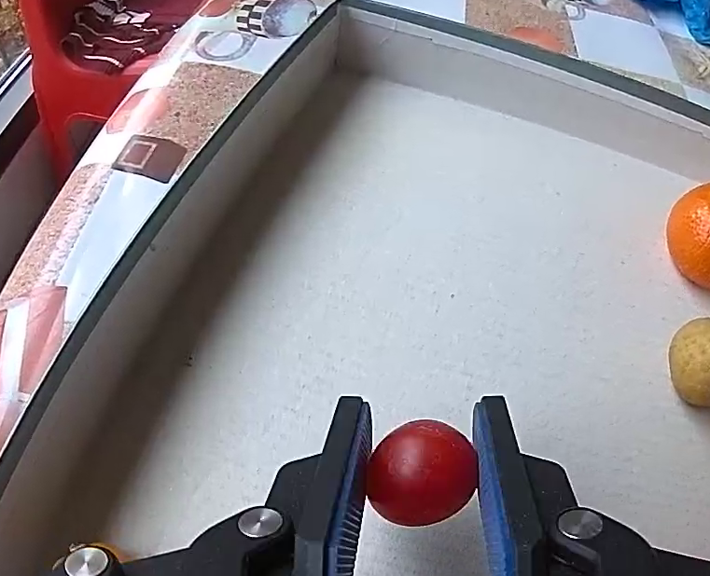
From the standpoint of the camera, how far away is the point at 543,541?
7.6 cm

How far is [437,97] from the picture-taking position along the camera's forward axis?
0.774 feet

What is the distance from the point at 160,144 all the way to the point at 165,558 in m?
0.166

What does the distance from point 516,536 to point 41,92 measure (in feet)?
2.935

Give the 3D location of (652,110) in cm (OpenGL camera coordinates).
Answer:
(12.0, 7.3, -20.5)

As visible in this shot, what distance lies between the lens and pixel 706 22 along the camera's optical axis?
28.9 centimetres

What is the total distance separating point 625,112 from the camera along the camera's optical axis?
0.691ft

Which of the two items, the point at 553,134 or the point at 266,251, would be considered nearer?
the point at 266,251

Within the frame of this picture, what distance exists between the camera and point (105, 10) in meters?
0.718

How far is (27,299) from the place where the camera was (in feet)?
0.555

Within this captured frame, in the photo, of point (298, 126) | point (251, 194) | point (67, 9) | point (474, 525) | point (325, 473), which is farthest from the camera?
point (67, 9)

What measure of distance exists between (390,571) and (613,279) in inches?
4.81

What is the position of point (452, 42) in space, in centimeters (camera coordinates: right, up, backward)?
(3.8, 10.0, -21.8)

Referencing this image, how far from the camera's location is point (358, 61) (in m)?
0.237

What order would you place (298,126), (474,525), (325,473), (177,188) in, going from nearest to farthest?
(325,473) → (474,525) → (177,188) → (298,126)

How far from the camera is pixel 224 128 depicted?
171mm

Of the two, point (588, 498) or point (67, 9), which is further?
point (67, 9)

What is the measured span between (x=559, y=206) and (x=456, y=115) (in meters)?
0.060

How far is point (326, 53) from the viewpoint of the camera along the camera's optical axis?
8.87 inches

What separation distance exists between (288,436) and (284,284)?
0.049 metres

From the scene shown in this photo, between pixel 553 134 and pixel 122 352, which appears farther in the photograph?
pixel 553 134

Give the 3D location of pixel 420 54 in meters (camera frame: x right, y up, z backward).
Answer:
(0.026, 0.098, -0.227)

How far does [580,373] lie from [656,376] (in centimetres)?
2.7
